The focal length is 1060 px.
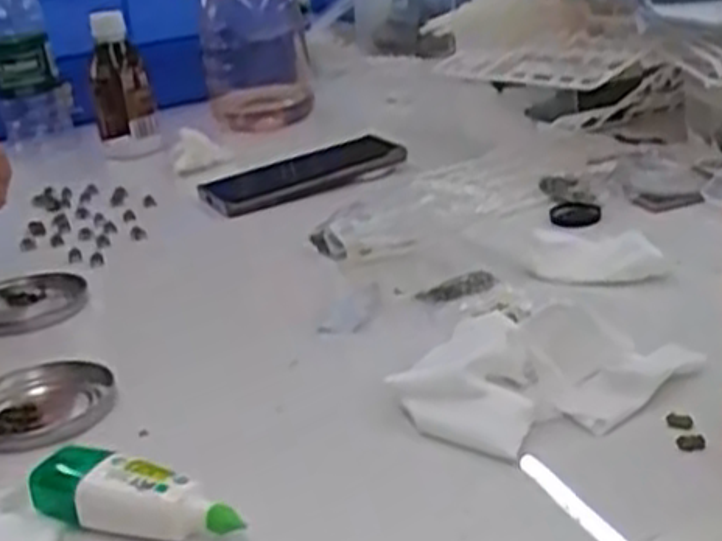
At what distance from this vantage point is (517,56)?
35.40 inches

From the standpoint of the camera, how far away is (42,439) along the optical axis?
53.2 centimetres

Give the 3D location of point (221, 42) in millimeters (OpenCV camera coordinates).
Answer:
(-146, -239, 1117)

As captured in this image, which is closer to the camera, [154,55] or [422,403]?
[422,403]

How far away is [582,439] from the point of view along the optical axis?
46.8cm

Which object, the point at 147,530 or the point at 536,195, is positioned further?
the point at 536,195

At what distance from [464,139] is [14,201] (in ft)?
1.602

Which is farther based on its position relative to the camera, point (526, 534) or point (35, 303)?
point (35, 303)

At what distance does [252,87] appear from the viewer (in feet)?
3.815

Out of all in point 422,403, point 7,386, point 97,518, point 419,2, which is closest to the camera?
point 97,518

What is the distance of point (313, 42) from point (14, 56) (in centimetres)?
55.8

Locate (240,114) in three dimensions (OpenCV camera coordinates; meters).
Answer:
(-0.128, -0.166, 1.130)

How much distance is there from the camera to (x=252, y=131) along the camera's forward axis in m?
1.140

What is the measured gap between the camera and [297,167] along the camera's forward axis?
37.27 inches

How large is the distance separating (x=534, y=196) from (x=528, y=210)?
0.86 inches

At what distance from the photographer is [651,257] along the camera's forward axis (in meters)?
0.627

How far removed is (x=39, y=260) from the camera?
0.825 meters

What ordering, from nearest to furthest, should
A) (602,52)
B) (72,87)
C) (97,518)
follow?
(97,518)
(602,52)
(72,87)

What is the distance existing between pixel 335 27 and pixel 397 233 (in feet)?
3.057

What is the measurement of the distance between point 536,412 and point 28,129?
0.835 meters

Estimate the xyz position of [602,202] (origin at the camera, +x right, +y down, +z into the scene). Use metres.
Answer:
(0.171, -0.048, 0.741)

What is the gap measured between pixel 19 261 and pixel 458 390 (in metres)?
0.459

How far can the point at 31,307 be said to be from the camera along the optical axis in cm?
71.7
